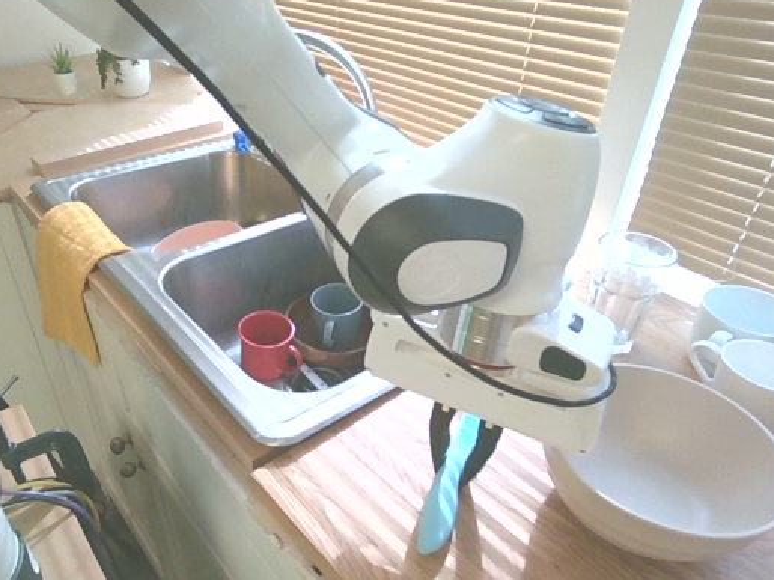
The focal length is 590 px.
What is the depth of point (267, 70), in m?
0.373
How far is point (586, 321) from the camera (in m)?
0.434
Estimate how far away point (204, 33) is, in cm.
27.9
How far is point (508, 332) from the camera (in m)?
0.413
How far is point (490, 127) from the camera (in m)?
0.351
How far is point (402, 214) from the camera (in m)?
0.335
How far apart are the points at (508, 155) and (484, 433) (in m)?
0.258
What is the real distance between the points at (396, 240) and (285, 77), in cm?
13.6
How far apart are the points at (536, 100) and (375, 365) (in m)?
0.252
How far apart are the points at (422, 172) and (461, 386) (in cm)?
20.9
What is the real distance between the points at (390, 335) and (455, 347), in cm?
7.1
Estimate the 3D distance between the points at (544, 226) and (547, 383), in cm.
12.7
